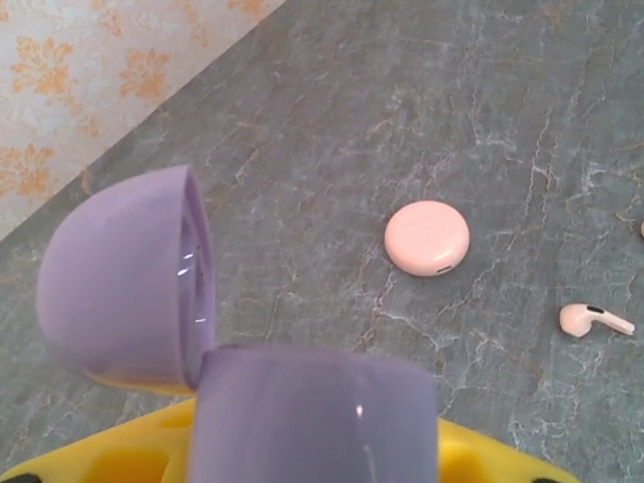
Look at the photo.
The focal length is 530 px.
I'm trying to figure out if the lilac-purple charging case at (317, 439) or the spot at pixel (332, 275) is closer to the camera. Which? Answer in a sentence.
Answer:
Out of the lilac-purple charging case at (317, 439) and the spot at pixel (332, 275), closest to the camera is the lilac-purple charging case at (317, 439).
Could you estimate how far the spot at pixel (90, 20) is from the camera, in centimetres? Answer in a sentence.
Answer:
Looking through the camera, the spot at pixel (90, 20) is about 42.7 cm away.
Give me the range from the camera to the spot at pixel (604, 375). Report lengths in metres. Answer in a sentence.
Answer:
From where the picture was taken, the spot at pixel (604, 375) is about 0.267 m away.
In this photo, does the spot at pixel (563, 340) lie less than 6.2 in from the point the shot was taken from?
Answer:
No
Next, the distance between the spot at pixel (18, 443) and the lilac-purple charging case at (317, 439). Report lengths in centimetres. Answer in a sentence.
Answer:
distance from the spot at pixel (18, 443) to the lilac-purple charging case at (317, 439) is roughly 35.1 cm
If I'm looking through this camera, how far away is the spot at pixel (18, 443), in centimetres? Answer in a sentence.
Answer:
The spot at pixel (18, 443) lies at roughly 32.3 cm from the camera.
